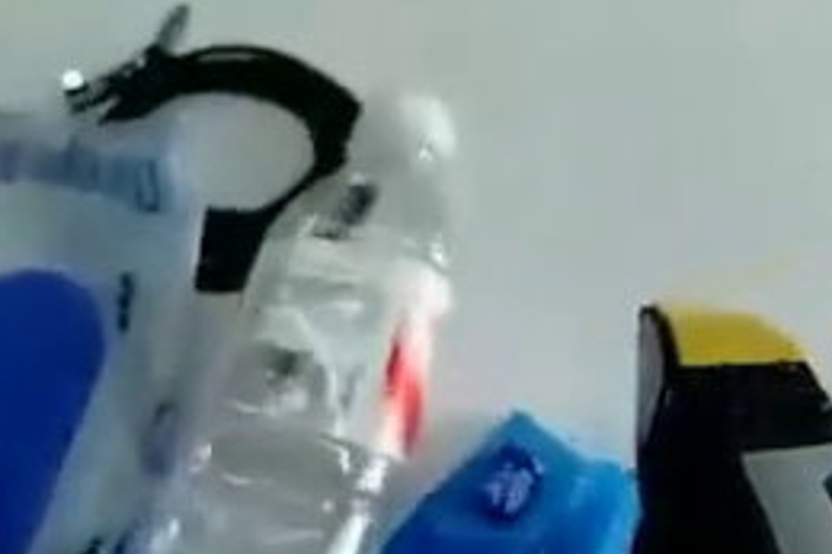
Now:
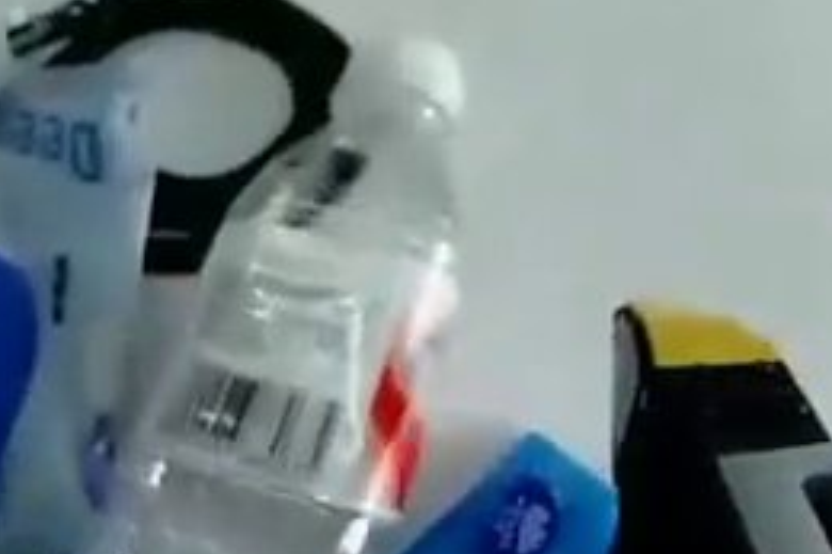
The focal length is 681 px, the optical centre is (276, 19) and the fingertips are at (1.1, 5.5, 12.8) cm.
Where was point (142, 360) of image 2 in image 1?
[195, 358]
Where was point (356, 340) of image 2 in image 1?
[369, 325]
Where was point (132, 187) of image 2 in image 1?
[186, 218]
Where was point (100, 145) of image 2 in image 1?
[159, 181]
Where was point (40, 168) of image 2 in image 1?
[104, 202]
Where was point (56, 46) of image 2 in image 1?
[108, 104]
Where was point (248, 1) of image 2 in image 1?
[273, 66]
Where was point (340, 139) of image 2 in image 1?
[355, 176]
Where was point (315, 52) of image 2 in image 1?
[331, 109]
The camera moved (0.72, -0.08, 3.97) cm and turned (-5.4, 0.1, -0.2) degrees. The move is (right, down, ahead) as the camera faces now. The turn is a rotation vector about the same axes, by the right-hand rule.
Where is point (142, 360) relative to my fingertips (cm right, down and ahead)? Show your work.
Match in image 1: (195, 358)
Lens distortion: significant, but it mostly cancels in the depth
With the camera's turn undone = (195, 358) rotated by (5.4, -0.1, 0.2) degrees = (196, 281)
Shift in y = 281 - 360 = -79 px
Pixels from centre = 281 - 19 = 262 px
Depth = (focal length * move down - pixels from centre * move ahead) / shift = (681 * (-0.08) - 262 * 3.97) / (-79) = (-54.48 - 1040.14) / (-79) = -1094.62 / (-79) = 13.9 cm
Right of the camera: about -3.0 cm
Down from the camera: about 7.8 cm
From the fingertips = (right, down, depth) - fingertips = (-3.0, 7.8, 13.9) - (1.1, 5.5, 12.8) = (-4.1, 2.3, 1.1) cm
Would closing now pinch that exact spot? no
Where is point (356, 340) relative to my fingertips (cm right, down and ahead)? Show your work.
Match in image 1: (369, 325)
Lens distortion: significant, but it mostly cancels in the depth
With the camera's turn undone = (369, 325) rotated by (5.4, -0.1, 0.2) degrees = (363, 251)
Shift in y = 251 - 340 = -89 px
Pixels from centre = 251 - 19 = 232 px
Depth = (focal length * move down - pixels from centre * move ahead) / shift = (681 * (-0.08) - 232 * 3.97) / (-89) = (-54.48 - 921.04) / (-89) = -975.52 / (-89) = 11.0 cm
Right of the camera: about 1.4 cm
Down from the camera: about 5.7 cm
From the fingertips = (right, down, depth) - fingertips = (1.4, 5.7, 11.0) - (1.1, 5.5, 12.8) = (0.3, 0.2, -1.8) cm
Would closing now pinch that exact spot? yes
